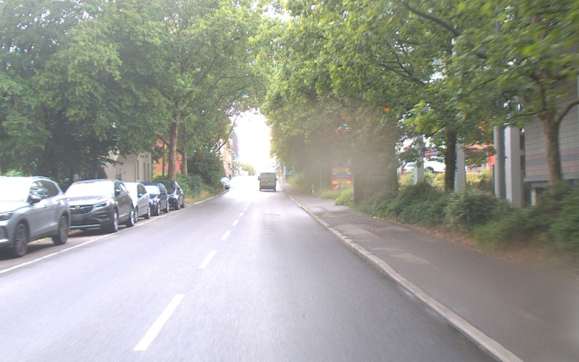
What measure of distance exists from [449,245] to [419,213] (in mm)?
6294

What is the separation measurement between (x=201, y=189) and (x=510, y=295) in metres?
43.3

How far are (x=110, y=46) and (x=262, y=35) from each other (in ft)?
49.0

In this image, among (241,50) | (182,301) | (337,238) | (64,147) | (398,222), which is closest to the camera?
(182,301)

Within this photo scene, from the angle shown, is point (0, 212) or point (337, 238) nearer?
point (0, 212)

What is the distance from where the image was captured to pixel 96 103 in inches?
1448

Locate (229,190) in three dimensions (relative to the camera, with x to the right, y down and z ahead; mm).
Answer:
(-6999, 1029, 78218)

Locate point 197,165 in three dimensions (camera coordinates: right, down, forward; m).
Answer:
(-8.43, -1.34, 61.29)

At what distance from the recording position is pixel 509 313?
25.0 feet

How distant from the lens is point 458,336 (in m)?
6.74

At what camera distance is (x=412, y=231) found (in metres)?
18.8

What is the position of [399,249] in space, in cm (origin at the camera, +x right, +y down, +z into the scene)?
(238, 141, 1450)

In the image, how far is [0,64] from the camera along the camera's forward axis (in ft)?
116

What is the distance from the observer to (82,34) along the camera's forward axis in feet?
113

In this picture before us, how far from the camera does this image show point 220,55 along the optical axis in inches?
1599

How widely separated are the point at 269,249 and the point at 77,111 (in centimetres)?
2209

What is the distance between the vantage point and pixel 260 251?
49.5ft

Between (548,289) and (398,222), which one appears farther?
(398,222)

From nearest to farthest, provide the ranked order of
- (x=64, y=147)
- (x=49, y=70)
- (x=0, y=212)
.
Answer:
(x=0, y=212) → (x=49, y=70) → (x=64, y=147)

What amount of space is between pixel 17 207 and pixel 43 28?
25818mm

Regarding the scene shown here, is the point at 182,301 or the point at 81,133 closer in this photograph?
the point at 182,301

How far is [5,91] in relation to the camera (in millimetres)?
32942

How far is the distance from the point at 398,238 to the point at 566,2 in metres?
8.85
